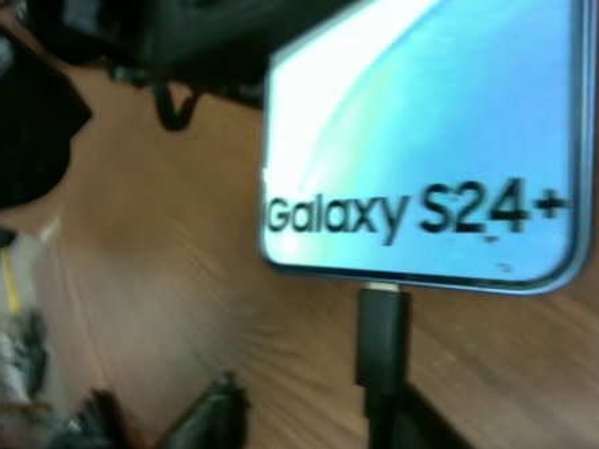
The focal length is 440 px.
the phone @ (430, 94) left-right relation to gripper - right
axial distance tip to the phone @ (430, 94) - 0.5 inches
